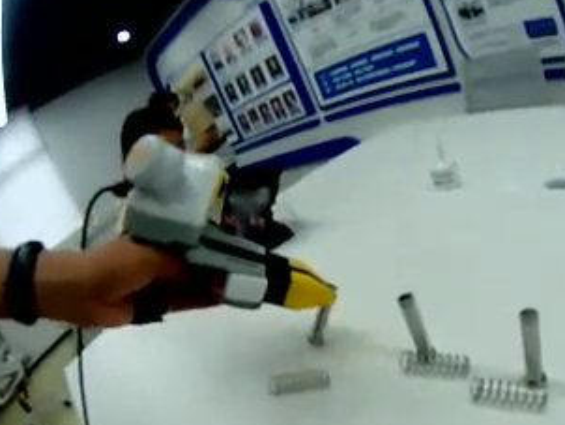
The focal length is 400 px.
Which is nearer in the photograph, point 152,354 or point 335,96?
point 152,354

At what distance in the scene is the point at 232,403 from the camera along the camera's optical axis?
12.55 inches

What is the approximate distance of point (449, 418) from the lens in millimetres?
201

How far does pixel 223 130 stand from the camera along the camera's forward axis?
13.406 ft

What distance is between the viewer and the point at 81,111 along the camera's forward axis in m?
4.267

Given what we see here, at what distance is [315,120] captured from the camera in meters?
3.118

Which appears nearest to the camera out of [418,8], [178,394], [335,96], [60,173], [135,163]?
[135,163]

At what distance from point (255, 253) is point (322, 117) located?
284.5 centimetres

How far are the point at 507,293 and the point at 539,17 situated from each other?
199.9 centimetres

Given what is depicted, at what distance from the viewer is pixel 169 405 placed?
0.364 m

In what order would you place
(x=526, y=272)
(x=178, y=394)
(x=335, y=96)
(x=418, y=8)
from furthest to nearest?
(x=335, y=96), (x=418, y=8), (x=178, y=394), (x=526, y=272)

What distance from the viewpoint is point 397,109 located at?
2.522 metres

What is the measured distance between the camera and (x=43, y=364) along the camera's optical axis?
3541 mm

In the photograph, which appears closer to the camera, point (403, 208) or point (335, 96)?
point (403, 208)

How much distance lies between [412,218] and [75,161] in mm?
4575

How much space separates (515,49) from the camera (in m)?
1.739

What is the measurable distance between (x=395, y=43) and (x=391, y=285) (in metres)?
2.298

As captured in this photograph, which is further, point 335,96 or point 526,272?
point 335,96

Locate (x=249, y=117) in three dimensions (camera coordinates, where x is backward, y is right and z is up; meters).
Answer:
(-3.672, -0.331, 0.912)

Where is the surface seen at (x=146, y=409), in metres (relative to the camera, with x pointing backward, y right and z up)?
(-0.378, -0.160, -0.202)

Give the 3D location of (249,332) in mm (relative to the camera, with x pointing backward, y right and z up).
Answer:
(-426, -39, -132)

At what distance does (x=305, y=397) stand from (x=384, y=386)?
0.067 metres

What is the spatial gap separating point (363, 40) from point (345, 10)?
0.254 meters
